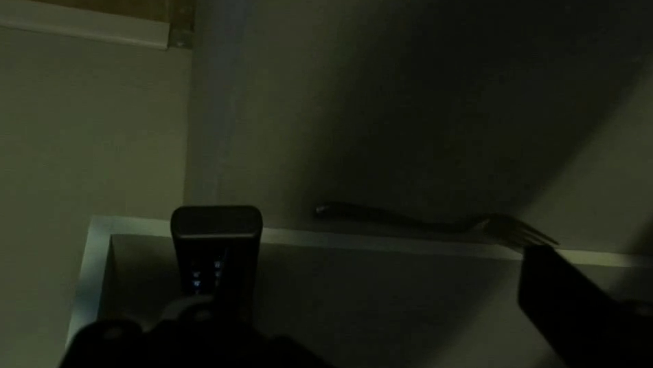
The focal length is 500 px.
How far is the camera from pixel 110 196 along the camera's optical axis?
0.76m

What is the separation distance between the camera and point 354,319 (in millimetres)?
436

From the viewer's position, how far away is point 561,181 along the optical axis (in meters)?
0.34

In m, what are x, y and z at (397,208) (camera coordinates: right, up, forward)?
(0.047, -0.016, 0.335)

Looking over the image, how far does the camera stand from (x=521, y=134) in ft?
0.98

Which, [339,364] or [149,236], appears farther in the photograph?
[339,364]

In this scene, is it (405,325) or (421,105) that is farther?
(405,325)

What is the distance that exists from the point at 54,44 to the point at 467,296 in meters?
0.90

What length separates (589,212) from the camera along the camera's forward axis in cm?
37.3

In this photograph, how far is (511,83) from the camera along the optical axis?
268 mm

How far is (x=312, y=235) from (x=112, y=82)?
738 millimetres

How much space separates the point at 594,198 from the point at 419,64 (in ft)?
0.62

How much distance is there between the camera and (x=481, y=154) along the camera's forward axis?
307 millimetres

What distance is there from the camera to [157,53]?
40.03 inches

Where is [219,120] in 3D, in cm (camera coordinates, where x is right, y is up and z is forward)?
(-6.1, 3.6, 28.2)

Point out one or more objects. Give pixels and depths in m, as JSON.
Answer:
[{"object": "fork", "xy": [400, 217], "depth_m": 0.341}, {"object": "bottom shelf", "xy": [372, 243], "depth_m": 0.354}, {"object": "black remote", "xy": [216, 223], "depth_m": 0.273}]

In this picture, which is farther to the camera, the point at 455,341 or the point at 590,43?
the point at 455,341

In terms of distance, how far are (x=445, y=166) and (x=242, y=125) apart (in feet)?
0.41
